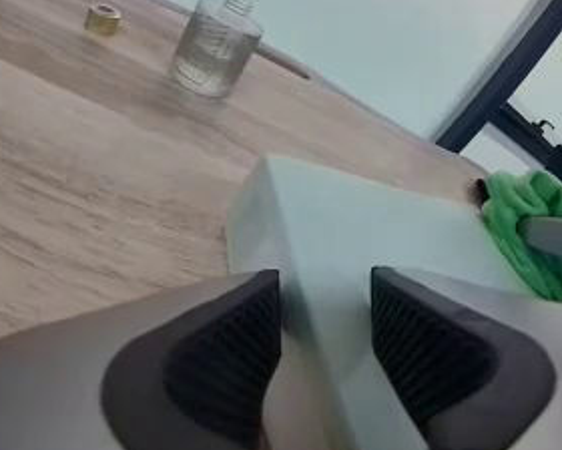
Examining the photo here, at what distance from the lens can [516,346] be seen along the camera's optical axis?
6.2 cm

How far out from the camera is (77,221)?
141 millimetres

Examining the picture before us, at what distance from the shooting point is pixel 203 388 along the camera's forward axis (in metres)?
0.080

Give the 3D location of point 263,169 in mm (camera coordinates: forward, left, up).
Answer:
(140, 8, 25)

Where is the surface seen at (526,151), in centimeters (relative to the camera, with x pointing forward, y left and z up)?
(105.9, -108.0, 25.7)

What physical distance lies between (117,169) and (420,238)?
17.5 centimetres

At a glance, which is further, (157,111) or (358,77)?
(358,77)

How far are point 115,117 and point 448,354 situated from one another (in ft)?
0.729

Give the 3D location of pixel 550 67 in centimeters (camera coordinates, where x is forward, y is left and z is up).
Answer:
(76.0, -101.6, 52.1)

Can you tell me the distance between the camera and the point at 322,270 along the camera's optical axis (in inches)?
4.94

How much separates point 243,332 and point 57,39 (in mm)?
268

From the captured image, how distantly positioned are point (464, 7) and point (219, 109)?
89.9 centimetres

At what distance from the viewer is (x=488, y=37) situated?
72.1 cm

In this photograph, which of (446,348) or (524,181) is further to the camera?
(524,181)

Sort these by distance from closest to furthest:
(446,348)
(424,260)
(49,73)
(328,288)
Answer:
(446,348) → (328,288) → (424,260) → (49,73)

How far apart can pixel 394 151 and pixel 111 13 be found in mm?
405

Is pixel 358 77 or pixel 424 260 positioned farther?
pixel 358 77

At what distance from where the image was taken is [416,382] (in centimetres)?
9.3

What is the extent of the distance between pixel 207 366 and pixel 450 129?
115.1cm

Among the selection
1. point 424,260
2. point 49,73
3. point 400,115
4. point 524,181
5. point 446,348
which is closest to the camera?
point 446,348

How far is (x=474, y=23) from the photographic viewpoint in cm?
68.6

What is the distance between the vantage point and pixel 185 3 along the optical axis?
65.0 cm

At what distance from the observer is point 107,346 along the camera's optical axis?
0.070 meters
